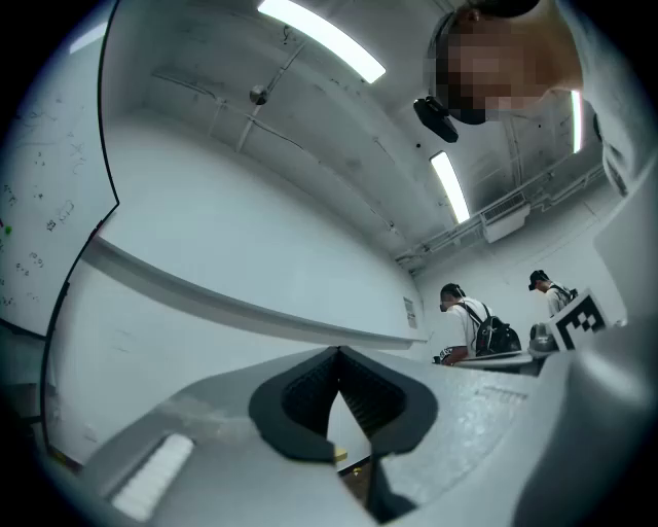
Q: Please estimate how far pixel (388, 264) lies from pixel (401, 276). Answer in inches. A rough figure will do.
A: 18 in
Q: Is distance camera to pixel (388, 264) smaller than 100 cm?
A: no
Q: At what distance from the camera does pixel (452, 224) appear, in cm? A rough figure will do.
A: 233 cm
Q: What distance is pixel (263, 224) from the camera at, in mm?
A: 1231 mm
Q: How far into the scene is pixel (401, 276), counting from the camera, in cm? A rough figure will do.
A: 282 cm
